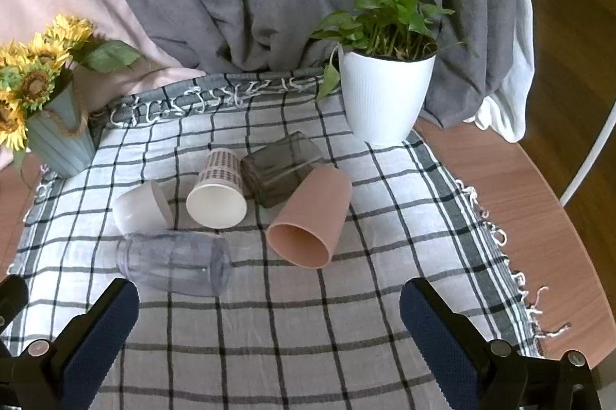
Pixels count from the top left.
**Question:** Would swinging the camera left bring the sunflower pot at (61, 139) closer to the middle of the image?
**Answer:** Yes

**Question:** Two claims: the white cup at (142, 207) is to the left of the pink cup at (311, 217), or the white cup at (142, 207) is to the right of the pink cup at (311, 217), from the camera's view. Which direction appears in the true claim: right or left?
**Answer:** Left

